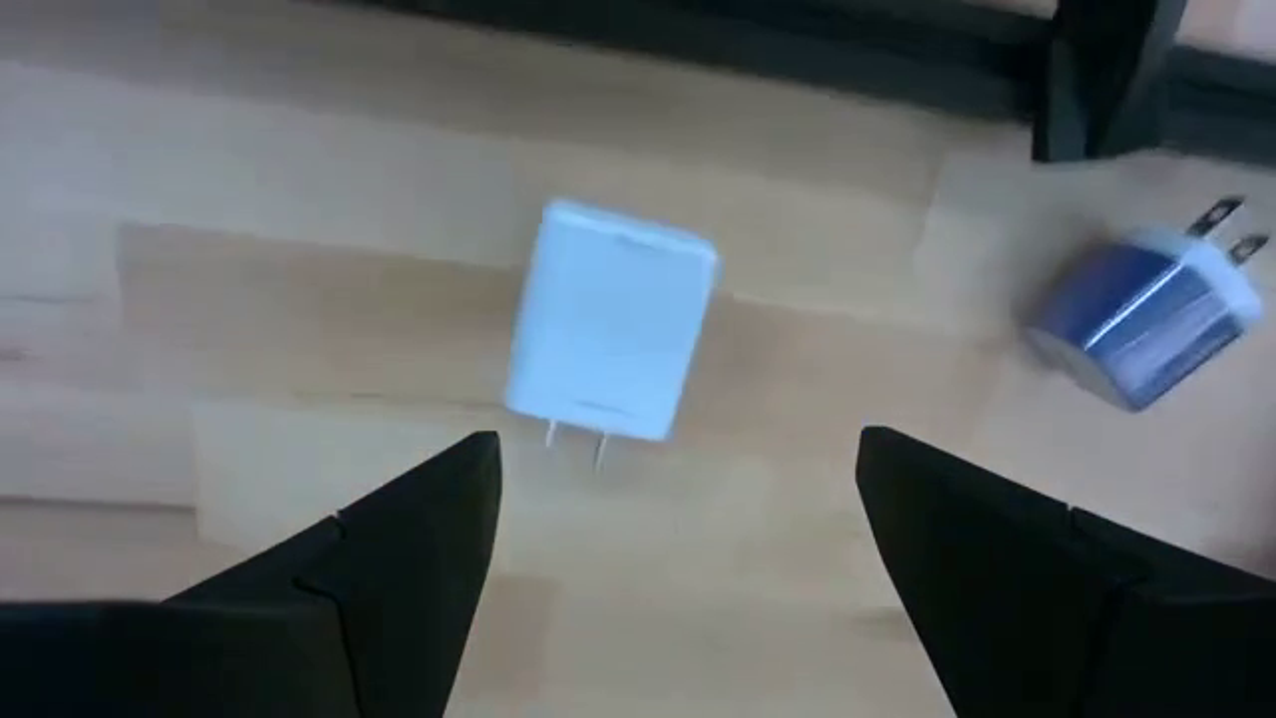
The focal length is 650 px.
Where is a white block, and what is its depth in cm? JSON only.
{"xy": [607, 350], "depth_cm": 13.8}
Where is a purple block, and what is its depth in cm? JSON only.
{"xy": [1153, 318], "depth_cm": 14.5}
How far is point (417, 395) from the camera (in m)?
0.167
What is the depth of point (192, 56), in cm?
14.0
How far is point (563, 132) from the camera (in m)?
0.150
